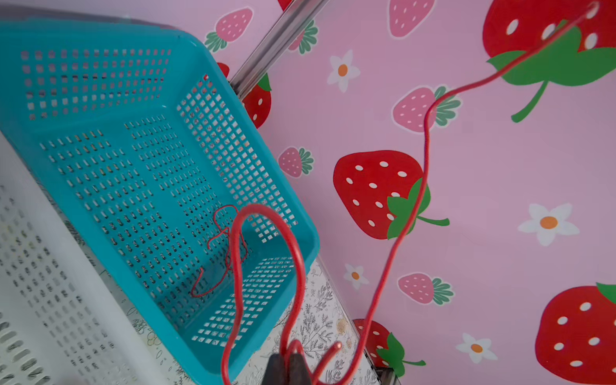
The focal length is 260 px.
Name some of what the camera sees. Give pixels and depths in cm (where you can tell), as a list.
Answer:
- blue basket (85, 31): 25.5 cm
- looped red cable (427, 154)

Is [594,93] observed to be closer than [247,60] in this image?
Yes

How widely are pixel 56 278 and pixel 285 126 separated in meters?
0.474

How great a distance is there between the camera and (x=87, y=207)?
10.95 inches

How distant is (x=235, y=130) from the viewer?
396 millimetres

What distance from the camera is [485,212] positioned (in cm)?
44.4

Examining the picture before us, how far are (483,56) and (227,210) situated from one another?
1.392 ft

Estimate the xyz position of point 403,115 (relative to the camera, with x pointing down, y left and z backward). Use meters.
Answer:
(-0.118, -0.157, -0.468)

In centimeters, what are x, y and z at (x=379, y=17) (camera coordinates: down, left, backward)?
(-25.6, -10.9, -45.1)

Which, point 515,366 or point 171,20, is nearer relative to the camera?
point 171,20

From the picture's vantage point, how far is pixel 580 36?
35.5 cm

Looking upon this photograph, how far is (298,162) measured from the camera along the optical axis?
0.597 m

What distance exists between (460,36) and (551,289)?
0.379 meters

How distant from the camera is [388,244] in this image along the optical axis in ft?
1.767

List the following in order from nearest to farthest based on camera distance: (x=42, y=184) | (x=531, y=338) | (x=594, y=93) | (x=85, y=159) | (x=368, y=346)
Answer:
(x=42, y=184) < (x=85, y=159) < (x=594, y=93) < (x=531, y=338) < (x=368, y=346)

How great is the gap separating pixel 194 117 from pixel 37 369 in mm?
331

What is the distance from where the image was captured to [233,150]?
1.335 feet

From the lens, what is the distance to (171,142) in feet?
1.297
